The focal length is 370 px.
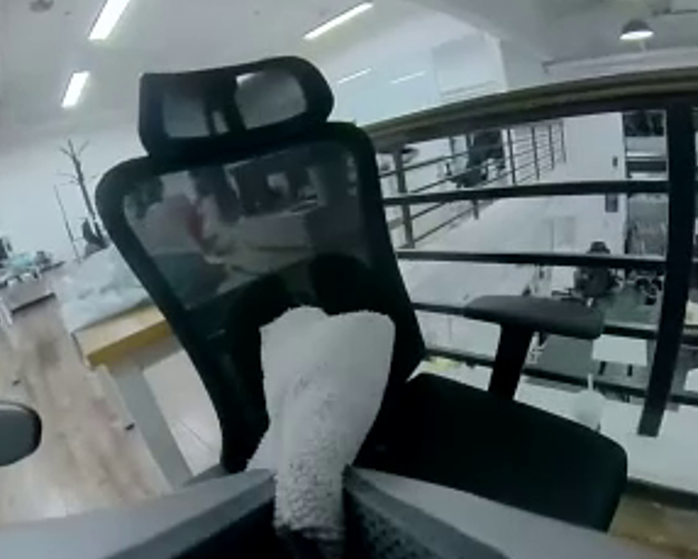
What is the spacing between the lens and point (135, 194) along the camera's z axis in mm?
502

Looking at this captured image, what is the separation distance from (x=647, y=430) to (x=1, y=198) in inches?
236.75

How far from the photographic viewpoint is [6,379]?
7.261 feet

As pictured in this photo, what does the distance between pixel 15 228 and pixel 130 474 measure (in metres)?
4.378

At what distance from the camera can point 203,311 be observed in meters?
0.532

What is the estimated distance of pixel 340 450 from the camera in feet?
0.309

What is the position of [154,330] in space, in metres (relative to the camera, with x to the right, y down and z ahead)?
(-0.309, 0.082, 0.538)

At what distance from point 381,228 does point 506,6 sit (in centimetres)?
432.0

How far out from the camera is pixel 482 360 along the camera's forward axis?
1.159 m

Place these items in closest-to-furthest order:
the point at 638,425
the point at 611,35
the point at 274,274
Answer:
1. the point at 274,274
2. the point at 638,425
3. the point at 611,35

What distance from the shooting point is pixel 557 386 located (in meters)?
1.097

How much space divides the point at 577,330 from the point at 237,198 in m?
0.578

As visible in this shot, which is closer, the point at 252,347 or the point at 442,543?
the point at 442,543

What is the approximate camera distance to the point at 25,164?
3703 mm

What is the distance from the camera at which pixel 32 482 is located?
1164mm

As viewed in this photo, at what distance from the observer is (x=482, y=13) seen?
3.161 meters

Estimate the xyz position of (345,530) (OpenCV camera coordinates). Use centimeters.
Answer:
(0.0, 6.6, 8.6)

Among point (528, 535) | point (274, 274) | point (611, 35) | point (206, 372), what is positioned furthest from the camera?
point (611, 35)

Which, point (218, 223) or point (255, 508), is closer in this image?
point (255, 508)

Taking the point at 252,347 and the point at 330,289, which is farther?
the point at 330,289

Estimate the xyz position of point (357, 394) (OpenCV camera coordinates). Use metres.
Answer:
(0.003, 0.034, 0.106)

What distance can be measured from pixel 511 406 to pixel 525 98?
0.656 metres

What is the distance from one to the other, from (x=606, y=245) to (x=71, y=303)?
19.615 ft
